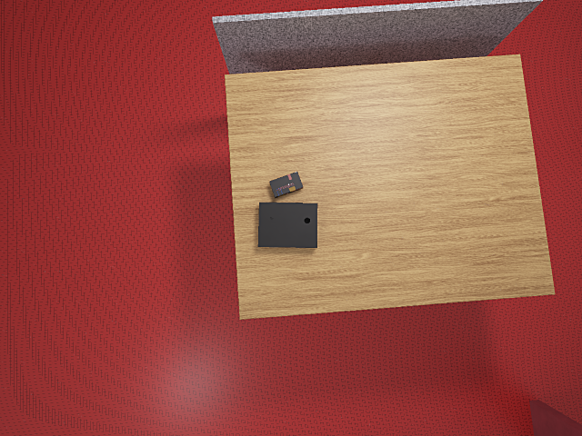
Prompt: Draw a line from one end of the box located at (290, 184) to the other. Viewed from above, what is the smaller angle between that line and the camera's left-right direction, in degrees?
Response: about 20 degrees

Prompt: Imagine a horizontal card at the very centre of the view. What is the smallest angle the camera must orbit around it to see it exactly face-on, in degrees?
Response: about 6 degrees

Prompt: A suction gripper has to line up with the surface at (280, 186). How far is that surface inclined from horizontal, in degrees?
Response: about 0 degrees

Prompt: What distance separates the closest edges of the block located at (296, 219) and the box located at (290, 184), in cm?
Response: about 1.7 cm

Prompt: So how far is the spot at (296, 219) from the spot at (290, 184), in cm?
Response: about 11.5 cm

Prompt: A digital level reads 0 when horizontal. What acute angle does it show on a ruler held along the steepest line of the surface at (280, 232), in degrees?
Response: about 0 degrees

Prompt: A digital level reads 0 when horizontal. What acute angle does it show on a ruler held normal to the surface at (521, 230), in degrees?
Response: about 90 degrees

